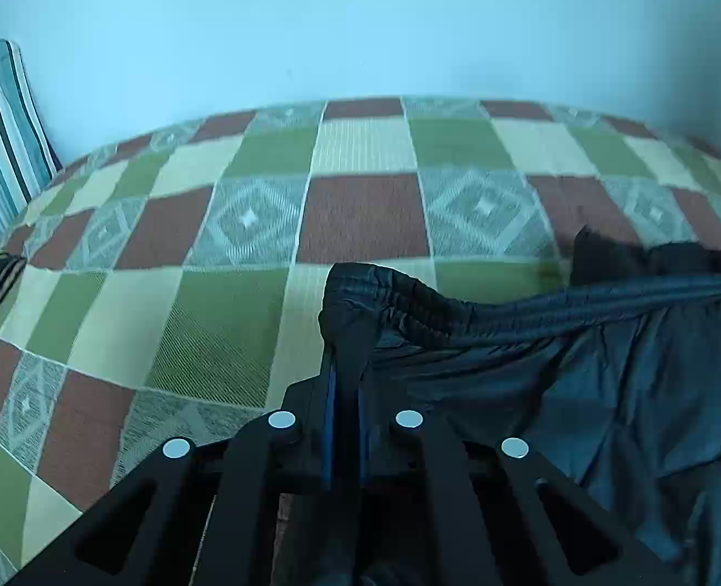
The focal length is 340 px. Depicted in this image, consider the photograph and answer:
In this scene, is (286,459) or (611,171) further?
(611,171)

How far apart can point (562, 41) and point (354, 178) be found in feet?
1.196

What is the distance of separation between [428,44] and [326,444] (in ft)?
1.515

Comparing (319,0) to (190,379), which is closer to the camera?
(190,379)

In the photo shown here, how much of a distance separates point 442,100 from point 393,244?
0.282 metres

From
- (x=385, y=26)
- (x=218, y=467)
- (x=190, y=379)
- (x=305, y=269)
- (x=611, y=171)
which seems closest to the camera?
(x=218, y=467)

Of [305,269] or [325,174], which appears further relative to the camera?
[325,174]

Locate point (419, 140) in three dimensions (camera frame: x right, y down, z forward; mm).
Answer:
(64, -161, 329)

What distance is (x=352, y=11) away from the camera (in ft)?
1.061

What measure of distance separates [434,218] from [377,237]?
4.9cm

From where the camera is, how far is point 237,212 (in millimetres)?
290

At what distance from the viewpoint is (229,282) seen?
0.241 m

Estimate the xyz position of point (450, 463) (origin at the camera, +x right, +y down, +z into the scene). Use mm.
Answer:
(19, 36, 63)

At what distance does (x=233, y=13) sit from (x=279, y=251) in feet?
1.242

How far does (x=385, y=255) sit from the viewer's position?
240 mm

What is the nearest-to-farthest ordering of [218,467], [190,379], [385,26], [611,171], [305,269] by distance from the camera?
[218,467]
[190,379]
[305,269]
[611,171]
[385,26]

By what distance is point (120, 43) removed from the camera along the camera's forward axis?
340 mm

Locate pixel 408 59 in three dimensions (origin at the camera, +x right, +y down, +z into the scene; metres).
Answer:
(0.068, -0.308, 0.369)

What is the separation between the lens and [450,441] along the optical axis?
0.070 metres

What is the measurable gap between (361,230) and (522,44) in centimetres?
35.7

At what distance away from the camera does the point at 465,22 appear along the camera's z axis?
314mm

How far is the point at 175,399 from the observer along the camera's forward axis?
0.187 meters

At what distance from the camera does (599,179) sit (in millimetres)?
272
